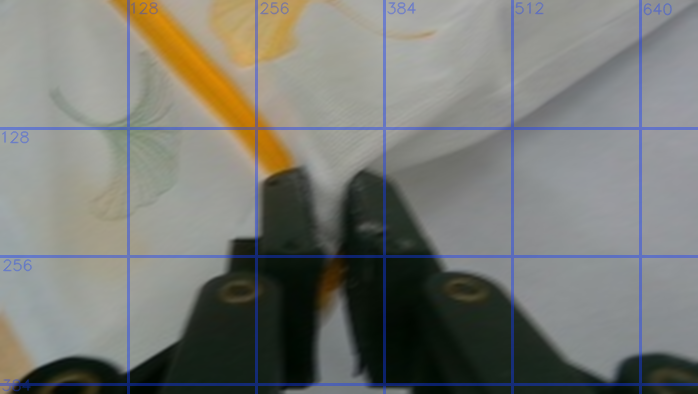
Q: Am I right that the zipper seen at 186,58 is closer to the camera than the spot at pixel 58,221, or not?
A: Yes
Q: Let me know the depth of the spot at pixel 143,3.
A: About 0.156 meters.
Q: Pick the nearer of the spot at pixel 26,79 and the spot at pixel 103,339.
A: It looks like the spot at pixel 103,339 is nearer.
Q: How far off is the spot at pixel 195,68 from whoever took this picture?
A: Close to 0.144 meters.
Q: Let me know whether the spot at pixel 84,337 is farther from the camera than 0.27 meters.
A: No
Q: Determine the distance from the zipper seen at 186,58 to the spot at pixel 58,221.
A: Approximately 0.083 meters.
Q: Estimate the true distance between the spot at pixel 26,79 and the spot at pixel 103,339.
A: approx 0.116 meters
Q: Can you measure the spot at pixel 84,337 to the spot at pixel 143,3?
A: roughly 0.113 meters
